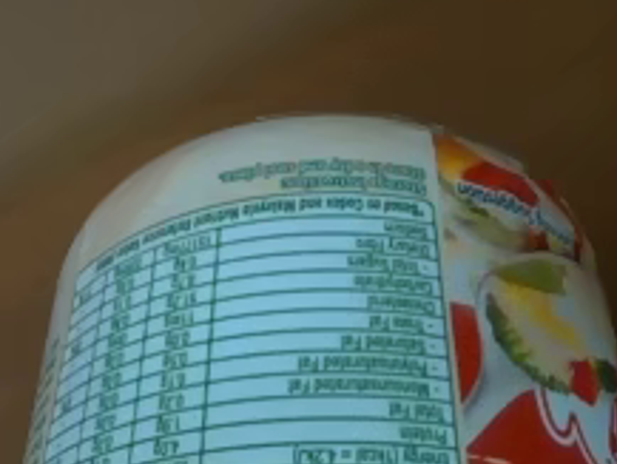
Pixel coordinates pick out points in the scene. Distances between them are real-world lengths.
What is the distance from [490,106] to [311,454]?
212 mm

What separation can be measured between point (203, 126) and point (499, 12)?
0.319 feet

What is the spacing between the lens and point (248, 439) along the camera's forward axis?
7.2 centimetres

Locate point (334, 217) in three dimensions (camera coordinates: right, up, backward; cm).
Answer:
(0.2, 0.1, -8.3)

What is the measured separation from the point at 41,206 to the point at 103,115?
0.106ft

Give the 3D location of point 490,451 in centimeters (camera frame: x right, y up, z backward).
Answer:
(1.5, -1.8, -7.3)

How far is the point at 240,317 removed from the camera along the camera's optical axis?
79 mm

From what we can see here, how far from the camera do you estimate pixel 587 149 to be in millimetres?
260

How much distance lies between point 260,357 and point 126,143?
0.662ft

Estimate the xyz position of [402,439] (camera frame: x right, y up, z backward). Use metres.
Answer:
(0.007, -0.016, -0.072)

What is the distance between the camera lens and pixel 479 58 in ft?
0.914

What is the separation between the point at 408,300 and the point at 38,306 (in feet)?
0.600

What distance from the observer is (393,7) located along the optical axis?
0.956ft

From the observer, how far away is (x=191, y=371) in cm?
7.7

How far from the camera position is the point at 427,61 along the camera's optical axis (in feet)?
0.915

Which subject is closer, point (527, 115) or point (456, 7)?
point (527, 115)

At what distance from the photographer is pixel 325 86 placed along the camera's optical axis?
0.907ft

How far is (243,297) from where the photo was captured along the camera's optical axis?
0.080 m

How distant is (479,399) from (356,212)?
20 millimetres
